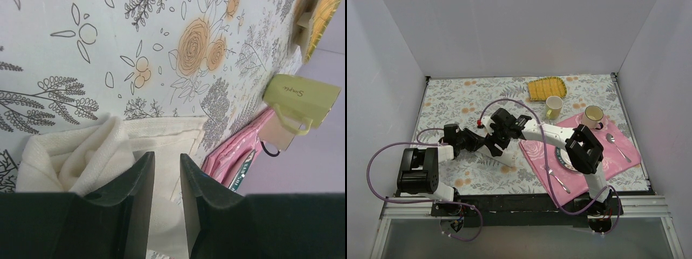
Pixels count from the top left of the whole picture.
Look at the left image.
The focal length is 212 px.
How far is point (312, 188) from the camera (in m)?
0.730
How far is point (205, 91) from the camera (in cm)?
19.9
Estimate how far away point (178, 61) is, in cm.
14.2
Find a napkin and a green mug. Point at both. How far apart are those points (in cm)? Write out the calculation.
Napkin: pixel (81, 156), depth ≈ 10.3 cm
Green mug: pixel (299, 99), depth ≈ 37.6 cm
Difference across the image ≈ 28.6 cm
Depth difference = 37.6 − 10.3 = 27.3 cm
Distance = √(difference across the image² + depth difference²) = √(28.6² + 27.3²) = 39.5 cm
